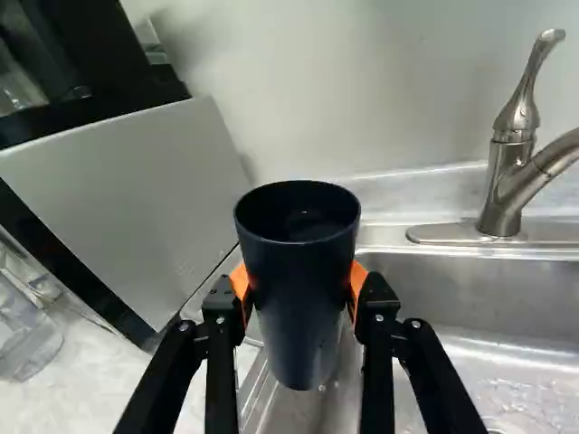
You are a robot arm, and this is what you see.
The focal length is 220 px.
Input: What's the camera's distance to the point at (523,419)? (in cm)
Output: 30.2 cm.
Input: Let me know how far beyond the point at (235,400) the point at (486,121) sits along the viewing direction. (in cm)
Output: 26.9 cm.
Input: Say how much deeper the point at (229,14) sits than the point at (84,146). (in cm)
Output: 14.3 cm.
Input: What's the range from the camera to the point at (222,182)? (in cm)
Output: 45.6 cm.
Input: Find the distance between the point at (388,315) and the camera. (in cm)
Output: 12.1 cm.
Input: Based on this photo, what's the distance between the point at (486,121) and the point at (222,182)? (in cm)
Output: 49.3 cm.
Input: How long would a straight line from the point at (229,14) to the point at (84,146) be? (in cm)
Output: 36.0 cm.
